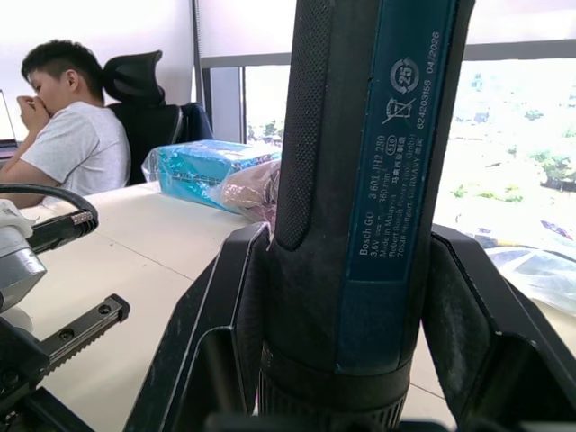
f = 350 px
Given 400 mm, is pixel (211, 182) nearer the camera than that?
no
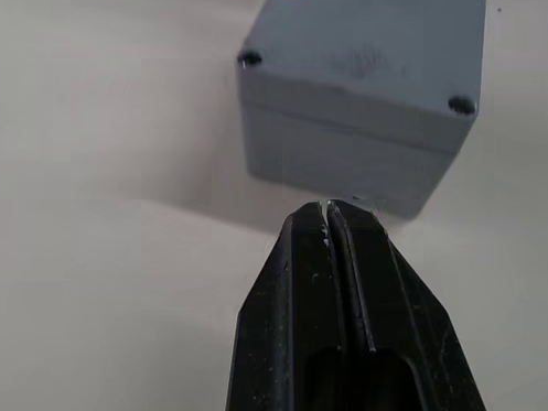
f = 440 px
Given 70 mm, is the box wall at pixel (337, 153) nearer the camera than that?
no
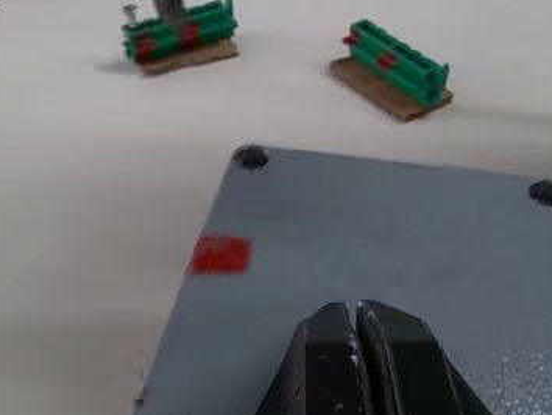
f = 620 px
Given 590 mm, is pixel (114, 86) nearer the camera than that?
yes
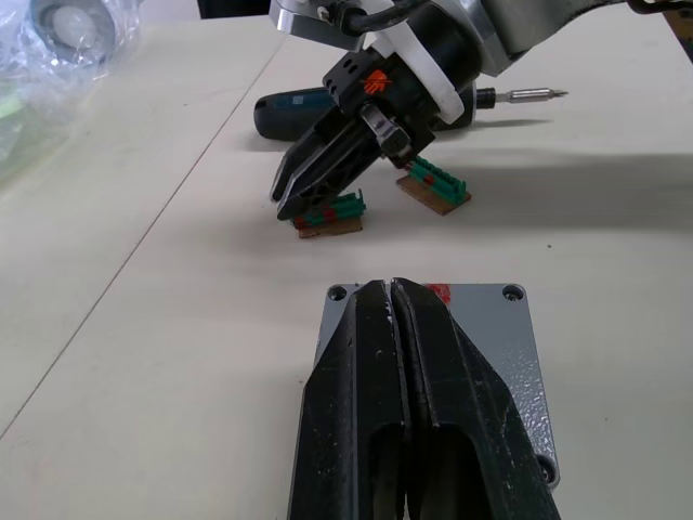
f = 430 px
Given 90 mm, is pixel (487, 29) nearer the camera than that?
no
